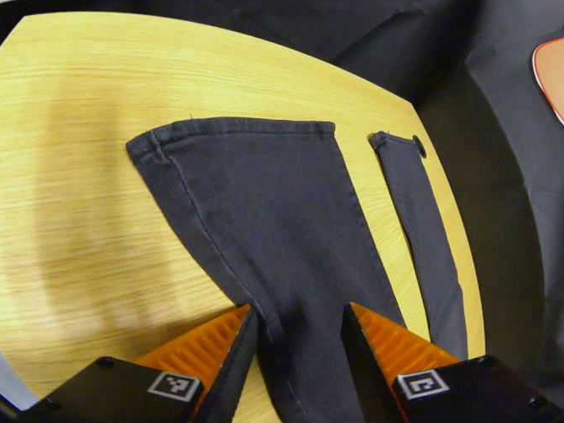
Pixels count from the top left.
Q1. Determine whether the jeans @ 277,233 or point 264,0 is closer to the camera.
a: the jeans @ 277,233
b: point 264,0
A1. a

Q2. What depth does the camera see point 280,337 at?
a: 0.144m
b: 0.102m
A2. a

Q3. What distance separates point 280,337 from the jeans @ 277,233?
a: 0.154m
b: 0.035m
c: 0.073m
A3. c

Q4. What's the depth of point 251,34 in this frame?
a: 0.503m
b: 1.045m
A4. a

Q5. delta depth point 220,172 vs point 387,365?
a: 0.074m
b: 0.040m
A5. a

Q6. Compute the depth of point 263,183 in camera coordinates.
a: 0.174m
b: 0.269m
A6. a

